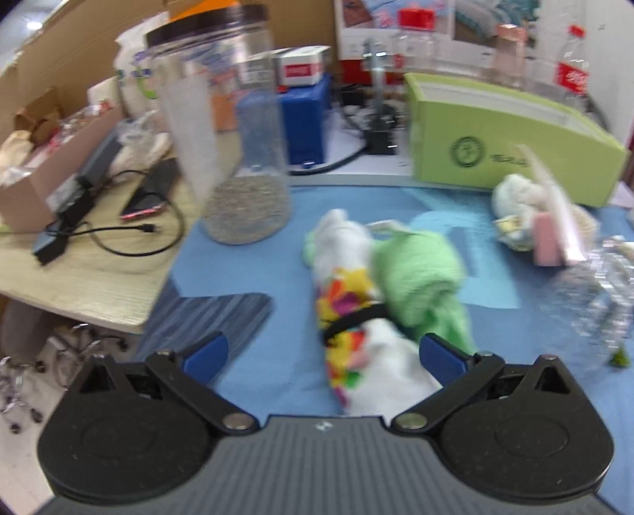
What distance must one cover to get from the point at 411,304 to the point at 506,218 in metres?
0.152

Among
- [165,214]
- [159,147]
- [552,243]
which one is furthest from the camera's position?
[159,147]

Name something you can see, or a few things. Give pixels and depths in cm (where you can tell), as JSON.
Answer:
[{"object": "wooden table", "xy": [94, 277], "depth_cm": 25.7}, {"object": "green towel", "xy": [420, 277], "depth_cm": 15.3}, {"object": "tall clear jar", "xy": [230, 131]}]

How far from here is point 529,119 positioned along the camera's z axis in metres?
0.211

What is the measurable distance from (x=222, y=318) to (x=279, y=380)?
0.067 metres

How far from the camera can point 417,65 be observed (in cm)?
33.4

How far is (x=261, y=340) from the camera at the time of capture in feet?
0.638

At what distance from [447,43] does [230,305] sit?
0.546 m

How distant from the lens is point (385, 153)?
330 mm

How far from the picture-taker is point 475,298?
204 millimetres

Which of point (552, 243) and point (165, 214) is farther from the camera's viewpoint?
point (165, 214)

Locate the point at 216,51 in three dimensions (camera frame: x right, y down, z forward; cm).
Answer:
(-7.1, -13.5, 14.3)

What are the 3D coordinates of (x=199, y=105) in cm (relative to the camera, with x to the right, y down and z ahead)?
(-8.7, -10.8, 16.7)

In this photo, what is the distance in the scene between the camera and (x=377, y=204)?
288 mm

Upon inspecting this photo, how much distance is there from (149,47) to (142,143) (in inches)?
12.10

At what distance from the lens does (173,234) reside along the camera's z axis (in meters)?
0.291

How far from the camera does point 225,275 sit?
0.779 feet
